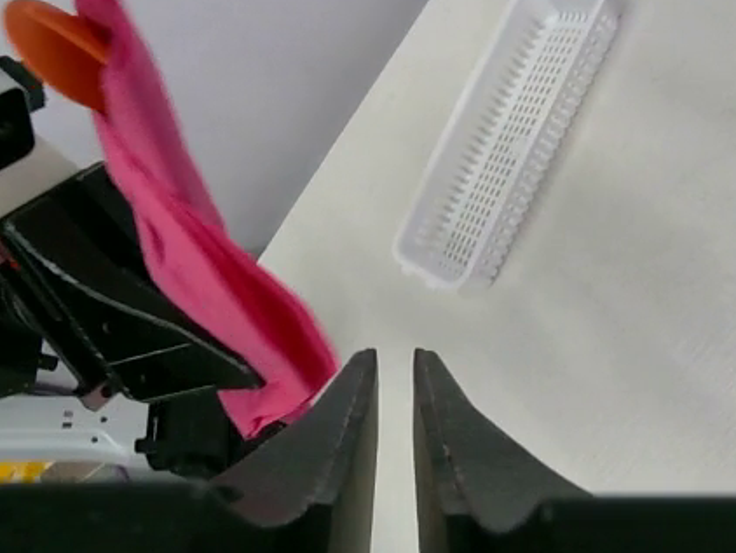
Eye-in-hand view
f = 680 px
measured distance point 436,245 to the napkin at 163,194 (centimeters):
41.2
the napkin at 163,194 distance from lens (centimeters):
22.8
camera depth of point 436,245 (centimeters):
61.9
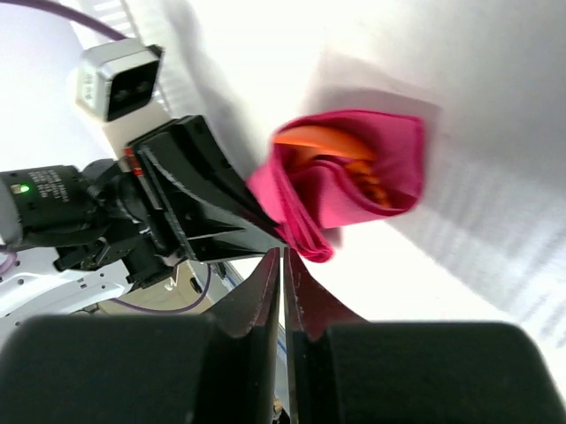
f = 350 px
measured distance the orange plastic utensils at 324,141 to point 317,70 (centimeters):
4.5
the orange plastic utensils at 324,141 distance from lens (centimeters):
15.1
camera depth of point 337,71 (centimeters):
16.1
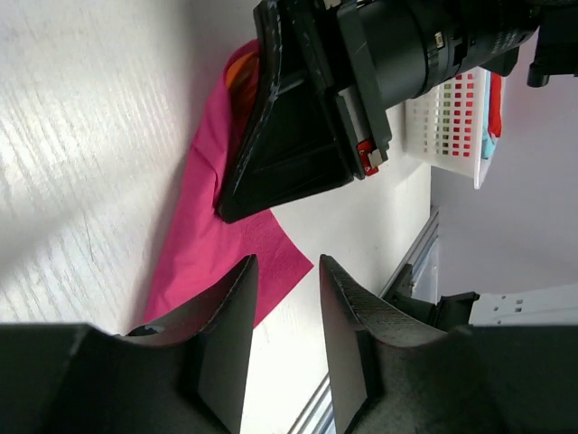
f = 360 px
measured distance the napkin at 212,245 to the basket at 442,127 (centimeters):
37.9
the tabletop at 73,136 distance from lens (centimeters):
16.1
camera depth of the napkin at 212,245 (centimeters):
22.0
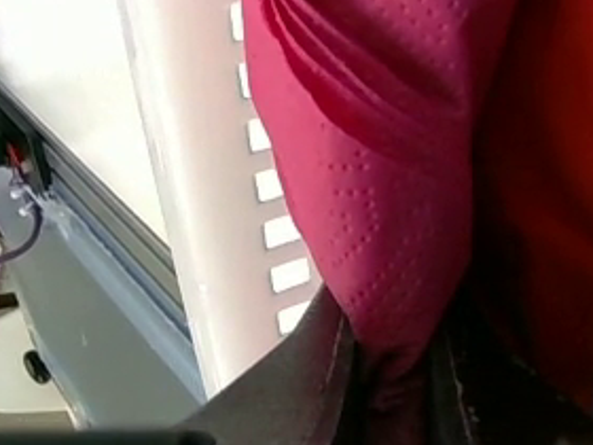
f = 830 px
measured distance the paper napkin at 365,98 to point 409,119 (centimeters):
0.6
the paper napkin at 365,98 distance from lens (centimeters):
9.4
camera depth of point 250,132 (centimeters):
14.9
